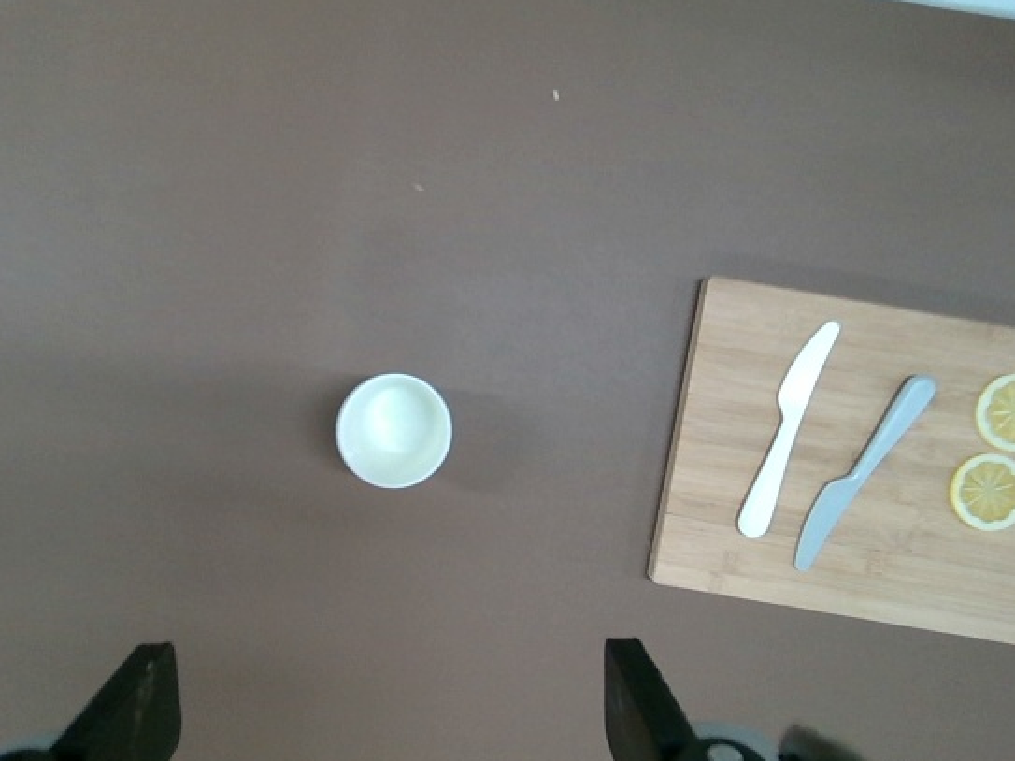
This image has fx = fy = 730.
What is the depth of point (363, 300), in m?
0.560
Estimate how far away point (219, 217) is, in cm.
55.9
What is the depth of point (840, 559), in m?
0.551
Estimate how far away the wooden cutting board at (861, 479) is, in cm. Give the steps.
True span ≈ 23.7 cm
Edge pixels: (839, 612), (892, 306)
Span in the image = √((892 − 839)² + (612 − 306)²) = 311 px
Distance from the camera = focal length × true span ÷ span in the image = 730 × 23.7 ÷ 311 = 55.6 cm
